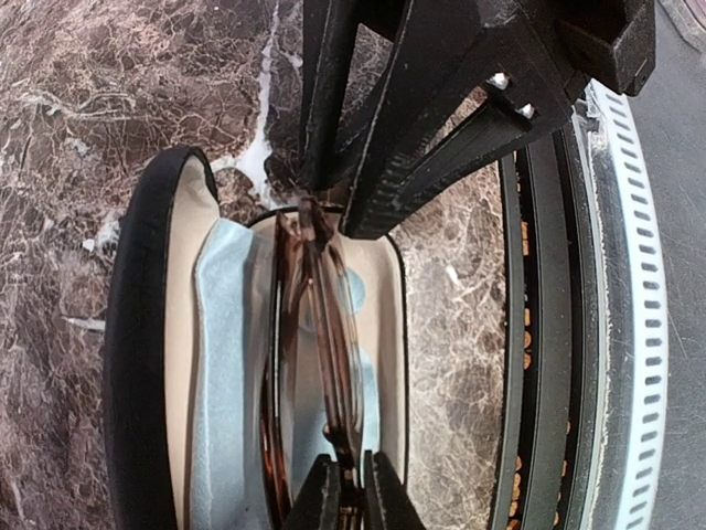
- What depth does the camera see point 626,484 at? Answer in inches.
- 5.6 in from the camera.
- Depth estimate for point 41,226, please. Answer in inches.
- It's about 4.9 in away.
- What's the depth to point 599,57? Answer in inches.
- Estimated at 2.4 in.
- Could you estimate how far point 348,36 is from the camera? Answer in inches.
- Close to 3.8 in.
